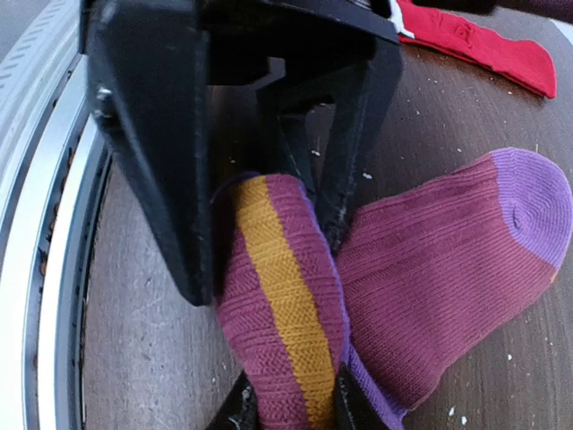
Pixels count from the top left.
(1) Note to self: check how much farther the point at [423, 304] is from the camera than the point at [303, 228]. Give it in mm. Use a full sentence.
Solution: The point at [423, 304] sits deeper in the scene than the point at [303, 228], by 30 millimetres.
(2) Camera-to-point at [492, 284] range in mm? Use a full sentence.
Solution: In camera coordinates, the point at [492, 284] has a depth of 123 millimetres.
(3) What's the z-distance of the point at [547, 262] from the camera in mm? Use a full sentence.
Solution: The distance from the camera to the point at [547, 262] is 124 millimetres.
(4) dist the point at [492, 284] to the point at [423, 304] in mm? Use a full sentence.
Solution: Measured point to point, the point at [492, 284] and the point at [423, 304] are 43 millimetres apart.
